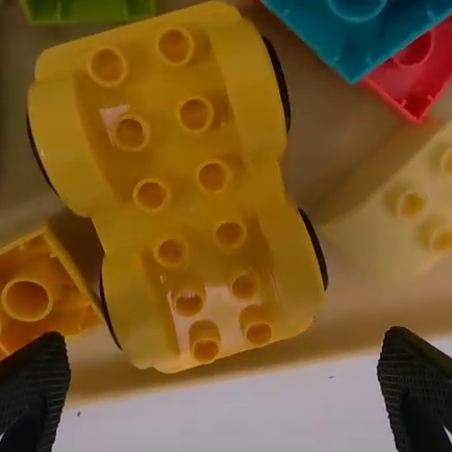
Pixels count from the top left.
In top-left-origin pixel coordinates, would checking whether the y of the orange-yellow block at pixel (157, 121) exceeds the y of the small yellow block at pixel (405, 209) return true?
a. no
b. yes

a.

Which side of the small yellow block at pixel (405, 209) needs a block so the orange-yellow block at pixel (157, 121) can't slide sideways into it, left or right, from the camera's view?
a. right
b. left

b.

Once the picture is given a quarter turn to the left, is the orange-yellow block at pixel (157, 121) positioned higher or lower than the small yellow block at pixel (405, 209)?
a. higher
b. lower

b.

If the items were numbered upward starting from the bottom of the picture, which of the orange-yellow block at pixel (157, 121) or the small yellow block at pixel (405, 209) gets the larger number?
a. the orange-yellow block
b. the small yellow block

a.

